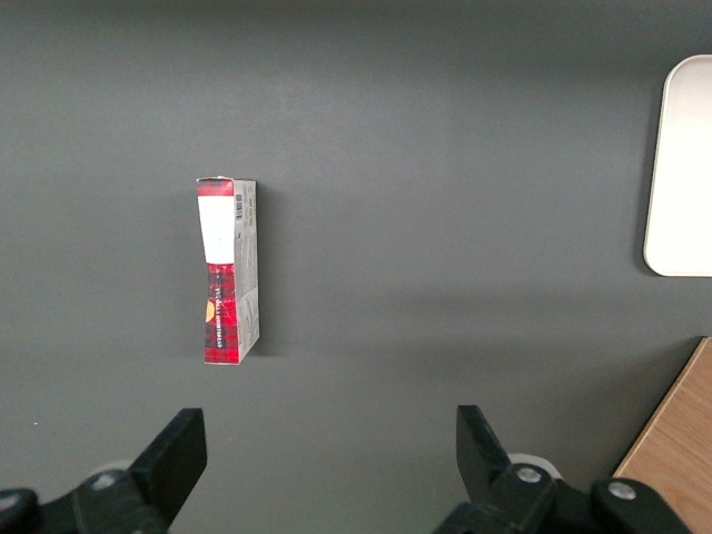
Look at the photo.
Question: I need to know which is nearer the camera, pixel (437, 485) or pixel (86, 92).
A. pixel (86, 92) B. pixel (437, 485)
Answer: A.

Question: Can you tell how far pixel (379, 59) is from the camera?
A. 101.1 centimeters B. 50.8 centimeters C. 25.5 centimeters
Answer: B.

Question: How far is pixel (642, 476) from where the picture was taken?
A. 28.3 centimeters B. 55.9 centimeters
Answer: B.

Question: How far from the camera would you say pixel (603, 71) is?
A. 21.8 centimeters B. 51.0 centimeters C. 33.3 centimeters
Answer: B.

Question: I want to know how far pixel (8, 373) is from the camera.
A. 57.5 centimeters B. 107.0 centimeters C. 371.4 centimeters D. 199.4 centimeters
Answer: A.

